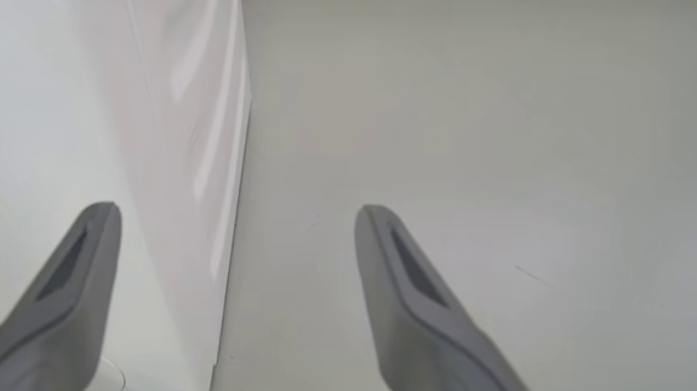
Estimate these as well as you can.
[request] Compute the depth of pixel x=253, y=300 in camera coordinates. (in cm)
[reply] Looks like 57.7 cm.
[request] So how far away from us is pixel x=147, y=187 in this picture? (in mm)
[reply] Close to 311 mm.
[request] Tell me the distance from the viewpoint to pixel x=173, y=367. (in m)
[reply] 0.417 m, roughly.
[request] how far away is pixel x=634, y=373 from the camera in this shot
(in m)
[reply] Its depth is about 0.542 m.
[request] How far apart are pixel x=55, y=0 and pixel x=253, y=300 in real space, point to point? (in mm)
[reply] Roughly 405 mm.
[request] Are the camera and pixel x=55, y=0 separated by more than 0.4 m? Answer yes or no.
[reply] no
